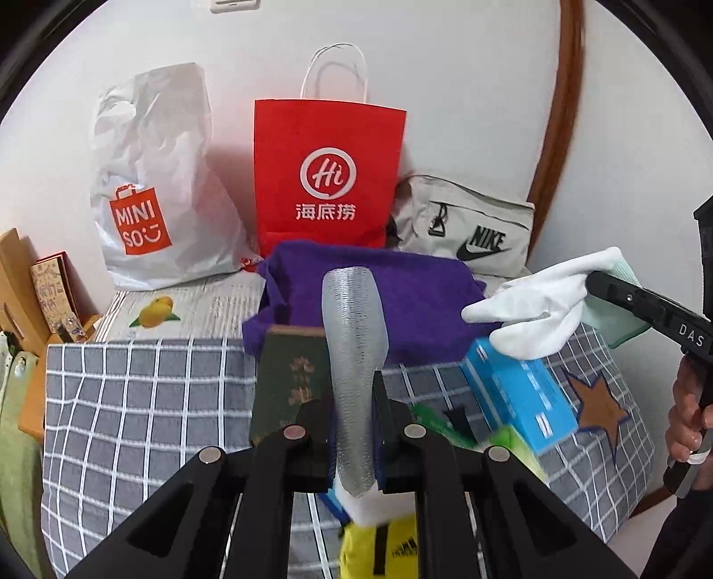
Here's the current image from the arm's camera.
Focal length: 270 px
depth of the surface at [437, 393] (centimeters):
30.2
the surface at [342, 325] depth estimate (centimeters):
10.1
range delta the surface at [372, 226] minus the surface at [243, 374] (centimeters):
18.1
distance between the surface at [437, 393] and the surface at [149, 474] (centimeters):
33.1
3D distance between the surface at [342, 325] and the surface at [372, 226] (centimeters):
39.0
